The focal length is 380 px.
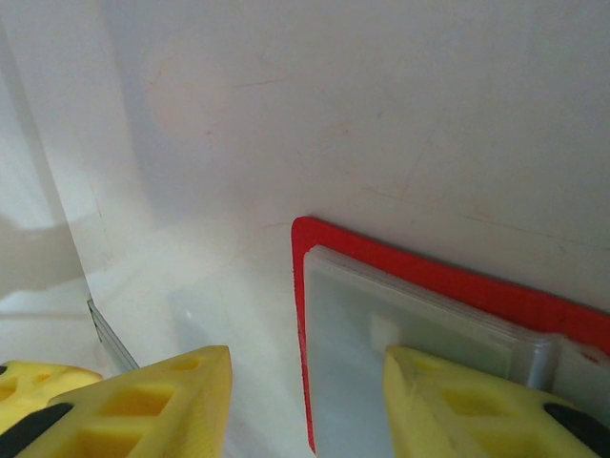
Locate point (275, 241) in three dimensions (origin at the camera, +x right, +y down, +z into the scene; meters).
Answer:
(-0.010, 0.005, 0.135)

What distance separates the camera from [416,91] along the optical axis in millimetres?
78

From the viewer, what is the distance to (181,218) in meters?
0.195

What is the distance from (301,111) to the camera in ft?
0.344

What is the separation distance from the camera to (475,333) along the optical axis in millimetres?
75

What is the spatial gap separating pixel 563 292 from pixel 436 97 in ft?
0.144

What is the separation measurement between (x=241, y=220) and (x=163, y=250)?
0.351ft

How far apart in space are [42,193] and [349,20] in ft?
1.841

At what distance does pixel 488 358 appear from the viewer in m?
0.074

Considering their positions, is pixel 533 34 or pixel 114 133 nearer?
pixel 533 34

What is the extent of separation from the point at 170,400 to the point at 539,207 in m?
0.077

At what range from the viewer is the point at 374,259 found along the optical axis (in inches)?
3.83

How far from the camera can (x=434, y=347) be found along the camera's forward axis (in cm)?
8.4

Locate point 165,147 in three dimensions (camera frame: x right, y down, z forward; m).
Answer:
(-0.068, -0.040, 0.183)

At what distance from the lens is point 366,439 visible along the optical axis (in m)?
0.115

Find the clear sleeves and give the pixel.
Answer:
(353, 334)

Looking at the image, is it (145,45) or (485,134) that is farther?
(145,45)

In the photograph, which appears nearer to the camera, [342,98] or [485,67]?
[485,67]
